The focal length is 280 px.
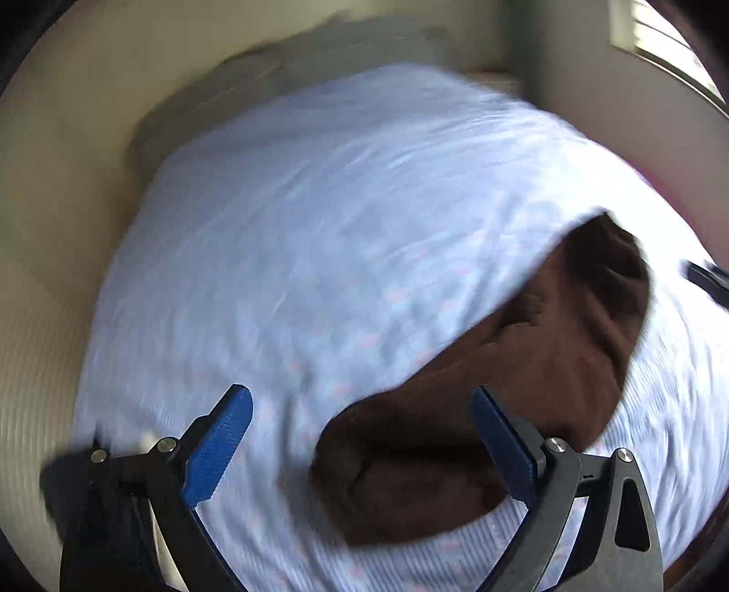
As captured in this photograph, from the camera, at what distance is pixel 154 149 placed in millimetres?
1010

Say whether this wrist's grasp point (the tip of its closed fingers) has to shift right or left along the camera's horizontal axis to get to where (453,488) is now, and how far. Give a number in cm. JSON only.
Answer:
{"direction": "right", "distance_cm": 8.2}

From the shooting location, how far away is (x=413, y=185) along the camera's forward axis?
1.562ft

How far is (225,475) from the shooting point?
277 millimetres

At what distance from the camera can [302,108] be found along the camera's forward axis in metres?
0.86

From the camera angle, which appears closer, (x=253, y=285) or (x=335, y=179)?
(x=253, y=285)

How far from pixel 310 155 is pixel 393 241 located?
0.41 meters

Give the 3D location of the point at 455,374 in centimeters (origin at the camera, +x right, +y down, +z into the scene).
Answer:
(7.6, 5.2, 21.3)

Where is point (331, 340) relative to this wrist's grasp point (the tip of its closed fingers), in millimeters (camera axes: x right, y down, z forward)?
(-35, 3, 213)

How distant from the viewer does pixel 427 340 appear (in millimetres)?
318

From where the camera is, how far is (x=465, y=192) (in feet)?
1.45

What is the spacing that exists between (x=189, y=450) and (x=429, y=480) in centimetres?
21.4

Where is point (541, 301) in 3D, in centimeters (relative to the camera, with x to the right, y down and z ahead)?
(21.3, -1.0, 28.3)

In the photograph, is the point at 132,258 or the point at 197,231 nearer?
the point at 197,231

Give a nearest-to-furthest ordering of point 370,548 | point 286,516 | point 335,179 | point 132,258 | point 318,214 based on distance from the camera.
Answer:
point 370,548
point 286,516
point 318,214
point 335,179
point 132,258

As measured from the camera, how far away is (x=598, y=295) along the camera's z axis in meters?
0.28

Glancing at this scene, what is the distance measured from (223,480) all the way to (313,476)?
129mm

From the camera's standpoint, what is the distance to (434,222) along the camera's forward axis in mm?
414

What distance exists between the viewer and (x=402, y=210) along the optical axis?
441 millimetres

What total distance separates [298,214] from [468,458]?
0.47 m

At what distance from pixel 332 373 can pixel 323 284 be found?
0.429 ft

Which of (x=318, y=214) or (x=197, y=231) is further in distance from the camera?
(x=197, y=231)

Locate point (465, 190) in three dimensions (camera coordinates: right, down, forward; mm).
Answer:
(188, -213, 444)

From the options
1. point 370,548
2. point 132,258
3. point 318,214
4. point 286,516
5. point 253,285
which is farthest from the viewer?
point 132,258

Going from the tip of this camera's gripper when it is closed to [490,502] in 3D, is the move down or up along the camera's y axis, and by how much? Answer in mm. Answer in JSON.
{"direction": "down", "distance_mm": 145}

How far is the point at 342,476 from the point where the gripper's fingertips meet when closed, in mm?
152

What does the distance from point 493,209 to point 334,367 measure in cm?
35.3
